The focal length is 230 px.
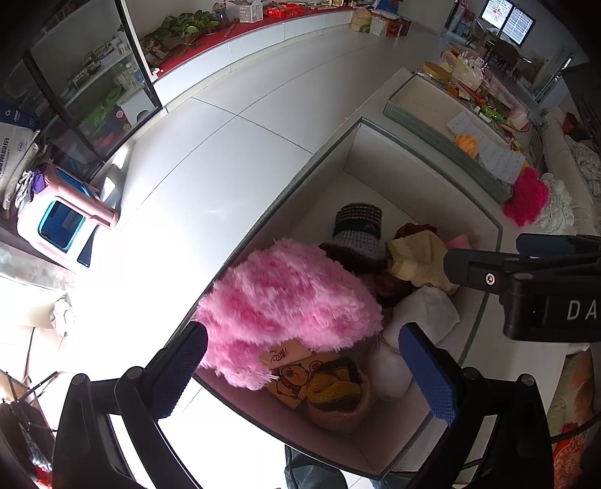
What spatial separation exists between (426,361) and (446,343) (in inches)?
5.61

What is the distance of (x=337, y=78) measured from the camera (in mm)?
1163

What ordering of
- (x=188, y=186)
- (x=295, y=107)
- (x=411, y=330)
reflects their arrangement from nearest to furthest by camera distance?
(x=411, y=330) → (x=188, y=186) → (x=295, y=107)

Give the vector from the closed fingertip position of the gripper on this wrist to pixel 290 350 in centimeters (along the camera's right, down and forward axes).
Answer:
(-1.0, 4.6, 5.8)

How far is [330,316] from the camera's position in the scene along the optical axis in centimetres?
14.8

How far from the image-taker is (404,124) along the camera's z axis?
1.090 feet

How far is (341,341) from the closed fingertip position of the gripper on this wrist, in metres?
0.044

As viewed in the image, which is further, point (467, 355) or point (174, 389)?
point (467, 355)

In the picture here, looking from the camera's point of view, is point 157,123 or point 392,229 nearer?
point 392,229

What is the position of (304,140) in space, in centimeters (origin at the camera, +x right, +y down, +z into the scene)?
(0.8, -54.2, 98.0)

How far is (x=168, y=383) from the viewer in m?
0.066

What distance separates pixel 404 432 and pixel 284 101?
4.491ft

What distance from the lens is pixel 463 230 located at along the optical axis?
0.234 metres

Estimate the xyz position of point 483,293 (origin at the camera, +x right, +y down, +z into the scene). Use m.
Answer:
(0.171, 0.035, 0.169)

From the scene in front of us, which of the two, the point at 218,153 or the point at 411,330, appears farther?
the point at 218,153

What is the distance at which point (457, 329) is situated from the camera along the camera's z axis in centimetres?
17.7

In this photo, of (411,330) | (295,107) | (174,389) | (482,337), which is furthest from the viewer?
(295,107)

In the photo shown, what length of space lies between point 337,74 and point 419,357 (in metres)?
1.677

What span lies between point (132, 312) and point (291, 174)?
2.869 ft

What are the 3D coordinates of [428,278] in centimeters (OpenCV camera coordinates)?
(10.9, 1.8, 18.0)

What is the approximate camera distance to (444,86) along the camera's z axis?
50.2cm

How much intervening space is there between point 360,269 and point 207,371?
16.8 centimetres

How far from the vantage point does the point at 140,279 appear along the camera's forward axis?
2.510 ft

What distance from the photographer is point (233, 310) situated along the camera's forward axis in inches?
5.29

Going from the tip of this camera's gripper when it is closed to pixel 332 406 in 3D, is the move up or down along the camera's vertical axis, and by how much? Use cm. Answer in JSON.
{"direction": "down", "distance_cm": 8.5}

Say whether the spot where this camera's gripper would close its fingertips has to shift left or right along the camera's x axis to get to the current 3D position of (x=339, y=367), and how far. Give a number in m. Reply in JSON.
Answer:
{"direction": "right", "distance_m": 0.032}

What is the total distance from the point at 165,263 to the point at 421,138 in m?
0.908
